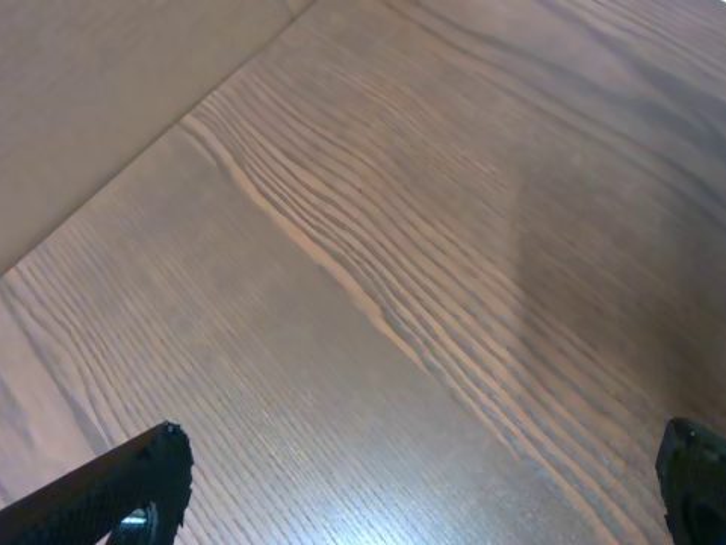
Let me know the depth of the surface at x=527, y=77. It's about 35.9 centimeters away.
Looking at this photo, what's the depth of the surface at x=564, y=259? Depth: 30.5 centimeters.
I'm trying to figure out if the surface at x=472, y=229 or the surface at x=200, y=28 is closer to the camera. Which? It looks like the surface at x=472, y=229 is nearer.
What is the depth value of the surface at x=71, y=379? 37.1 centimeters.
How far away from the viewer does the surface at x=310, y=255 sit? It's roughly 35.5 centimeters from the lens.
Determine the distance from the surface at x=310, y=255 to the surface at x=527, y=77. It's about 20.9 centimeters.
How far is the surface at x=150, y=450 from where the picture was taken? Maybe 9.2 centimeters.
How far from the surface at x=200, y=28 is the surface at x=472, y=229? About 27.0 centimeters, straight-line.
